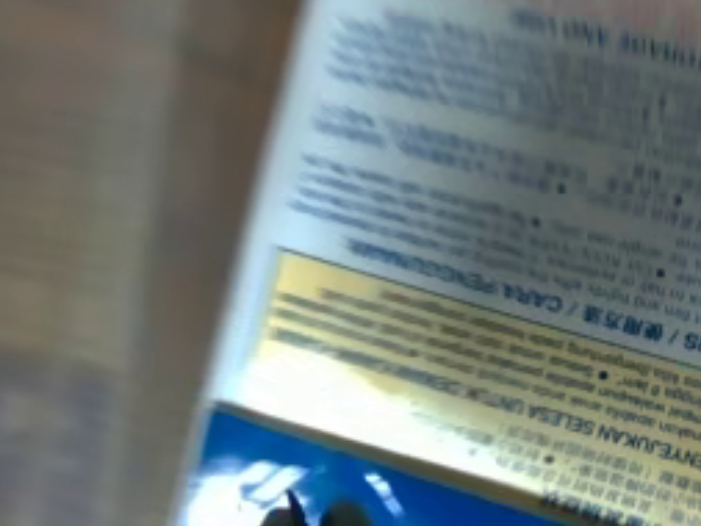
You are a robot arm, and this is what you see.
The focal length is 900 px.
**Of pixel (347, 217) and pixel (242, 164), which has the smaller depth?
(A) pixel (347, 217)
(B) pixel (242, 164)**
(A)

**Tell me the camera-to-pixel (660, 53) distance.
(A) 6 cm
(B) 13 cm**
(B)

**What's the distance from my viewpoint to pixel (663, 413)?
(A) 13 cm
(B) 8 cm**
(A)

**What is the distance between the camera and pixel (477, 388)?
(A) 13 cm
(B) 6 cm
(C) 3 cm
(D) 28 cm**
(A)

